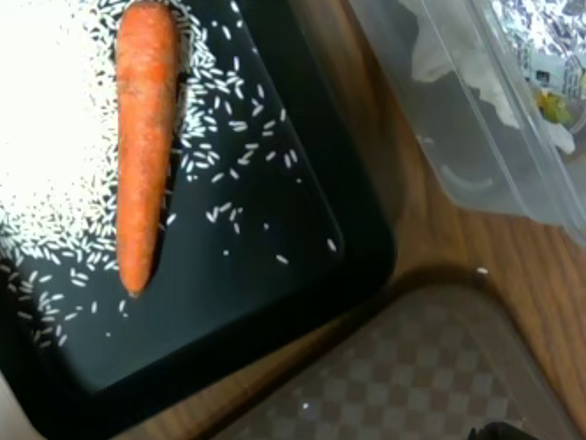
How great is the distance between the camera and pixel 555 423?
354mm

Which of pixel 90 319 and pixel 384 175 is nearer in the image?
pixel 90 319

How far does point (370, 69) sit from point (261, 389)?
0.580 ft

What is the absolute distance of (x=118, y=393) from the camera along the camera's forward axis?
27.5 centimetres

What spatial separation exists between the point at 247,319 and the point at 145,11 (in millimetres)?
155

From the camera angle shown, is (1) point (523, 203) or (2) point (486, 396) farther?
(2) point (486, 396)

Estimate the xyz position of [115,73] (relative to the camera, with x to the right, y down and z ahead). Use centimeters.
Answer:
(-8.0, -6.6, 25.2)

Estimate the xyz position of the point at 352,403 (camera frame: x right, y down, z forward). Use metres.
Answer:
(0.031, 0.100, 0.315)

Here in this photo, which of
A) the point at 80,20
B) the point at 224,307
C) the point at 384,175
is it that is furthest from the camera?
the point at 384,175

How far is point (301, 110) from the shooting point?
11.25 inches

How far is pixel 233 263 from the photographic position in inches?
11.44

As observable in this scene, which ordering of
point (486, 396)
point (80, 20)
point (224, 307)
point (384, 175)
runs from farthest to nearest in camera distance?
1. point (486, 396)
2. point (384, 175)
3. point (224, 307)
4. point (80, 20)

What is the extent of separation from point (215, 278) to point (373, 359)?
0.326ft

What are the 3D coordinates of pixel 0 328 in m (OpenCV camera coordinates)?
(-0.138, 0.051, 0.250)

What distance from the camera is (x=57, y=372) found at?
26.7 centimetres

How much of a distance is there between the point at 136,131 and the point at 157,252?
6.3 centimetres

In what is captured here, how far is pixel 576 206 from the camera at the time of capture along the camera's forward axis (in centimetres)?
23.6

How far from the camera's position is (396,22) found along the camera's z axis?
0.902ft

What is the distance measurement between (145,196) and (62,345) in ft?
0.286

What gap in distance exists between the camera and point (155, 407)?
0.849 ft

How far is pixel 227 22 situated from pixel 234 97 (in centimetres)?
3.6

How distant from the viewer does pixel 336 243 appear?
30.6 centimetres

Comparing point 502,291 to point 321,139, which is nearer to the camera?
point 321,139
